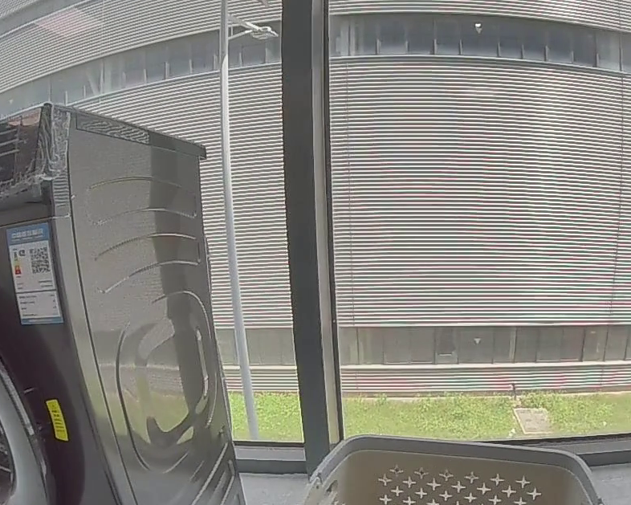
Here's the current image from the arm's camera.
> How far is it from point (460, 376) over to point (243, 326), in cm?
around 59.6 centimetres
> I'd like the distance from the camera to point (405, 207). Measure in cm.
around 100.8 centimetres
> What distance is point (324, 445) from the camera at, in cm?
around 94.9 centimetres
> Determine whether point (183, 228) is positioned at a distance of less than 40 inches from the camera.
yes
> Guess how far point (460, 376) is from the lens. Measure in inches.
around 40.3 inches
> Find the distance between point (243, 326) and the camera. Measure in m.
around 1.109 metres
